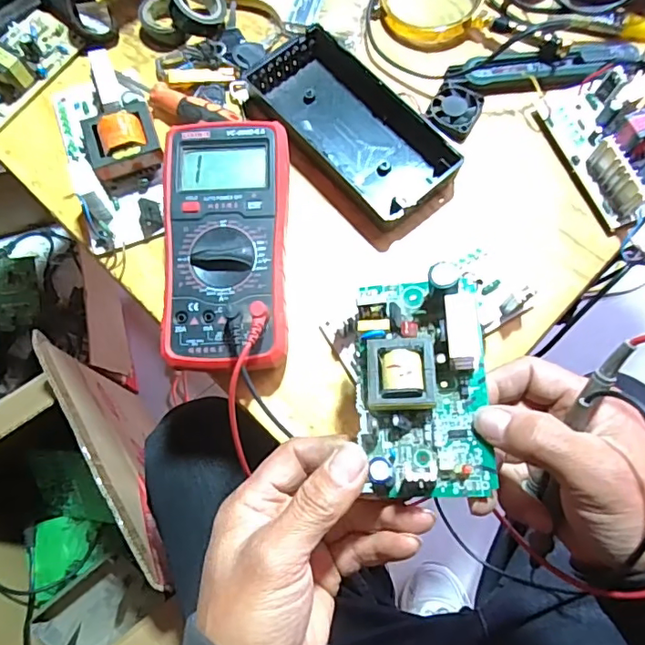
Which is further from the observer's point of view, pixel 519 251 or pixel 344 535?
pixel 519 251

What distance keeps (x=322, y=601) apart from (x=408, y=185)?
304mm

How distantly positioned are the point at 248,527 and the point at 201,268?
183 mm

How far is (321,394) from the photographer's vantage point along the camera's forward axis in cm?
39.0

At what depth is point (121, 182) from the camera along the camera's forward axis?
1.448 ft

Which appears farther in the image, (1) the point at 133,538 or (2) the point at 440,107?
(1) the point at 133,538

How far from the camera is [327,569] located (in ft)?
0.971

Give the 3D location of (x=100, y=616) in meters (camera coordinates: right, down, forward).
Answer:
(-0.296, 0.393, 0.714)

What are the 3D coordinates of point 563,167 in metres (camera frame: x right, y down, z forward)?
(0.196, -0.126, 0.434)

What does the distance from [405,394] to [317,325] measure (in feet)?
0.439

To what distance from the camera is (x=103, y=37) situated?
0.483 metres

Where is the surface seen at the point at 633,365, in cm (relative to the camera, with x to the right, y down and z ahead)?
(56.7, 7.9, 97.3)

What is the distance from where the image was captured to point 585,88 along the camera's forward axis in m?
0.446

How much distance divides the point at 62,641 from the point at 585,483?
2.378 ft

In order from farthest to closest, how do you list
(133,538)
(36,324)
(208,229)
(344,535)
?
(36,324) → (133,538) → (208,229) → (344,535)

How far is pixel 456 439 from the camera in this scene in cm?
28.6

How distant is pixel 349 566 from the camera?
29.5cm

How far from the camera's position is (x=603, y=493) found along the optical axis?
241 mm

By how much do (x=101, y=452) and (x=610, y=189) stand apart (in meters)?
0.545

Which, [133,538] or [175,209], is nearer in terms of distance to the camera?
[175,209]

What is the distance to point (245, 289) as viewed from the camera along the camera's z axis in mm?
372

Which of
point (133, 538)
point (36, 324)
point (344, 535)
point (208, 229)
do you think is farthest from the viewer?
point (36, 324)

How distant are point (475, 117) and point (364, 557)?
1.157ft
